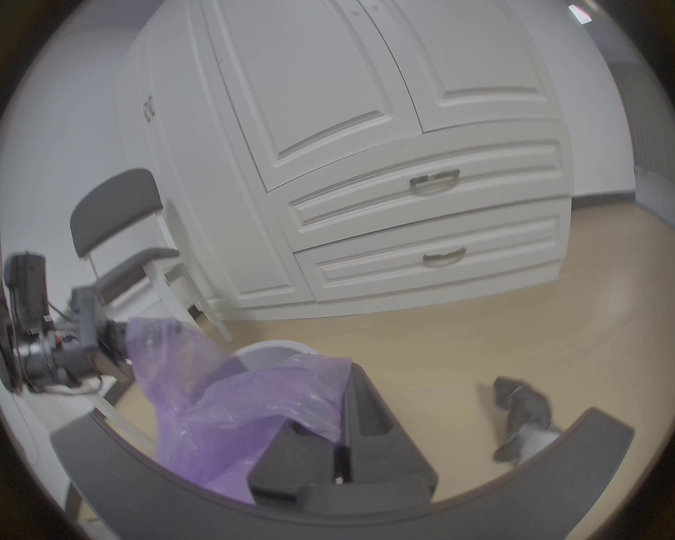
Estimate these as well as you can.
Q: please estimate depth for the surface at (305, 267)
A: Roughly 538 mm.
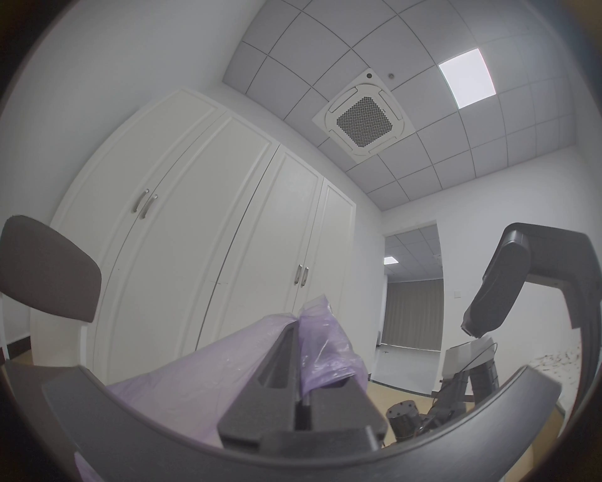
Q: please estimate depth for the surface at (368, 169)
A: Roughly 2228 mm.
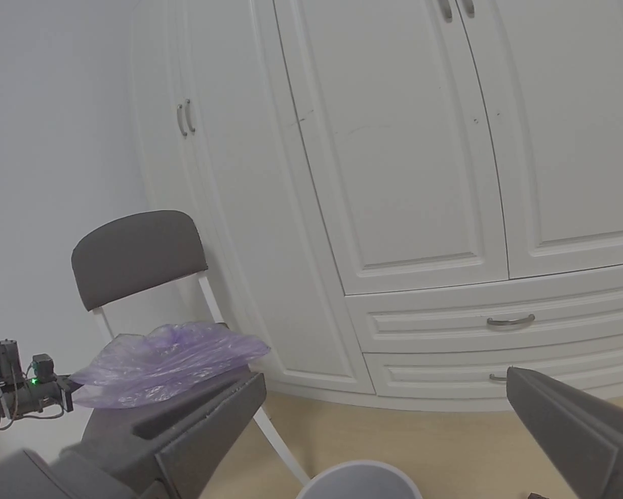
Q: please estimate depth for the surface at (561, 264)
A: Roughly 372 mm.
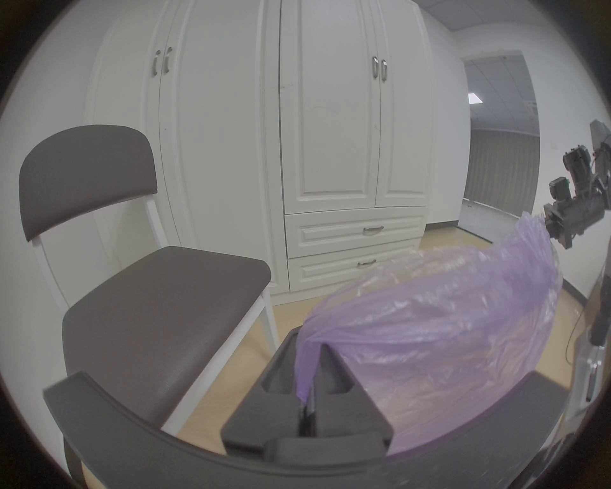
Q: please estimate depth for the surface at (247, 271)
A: Roughly 284 mm.
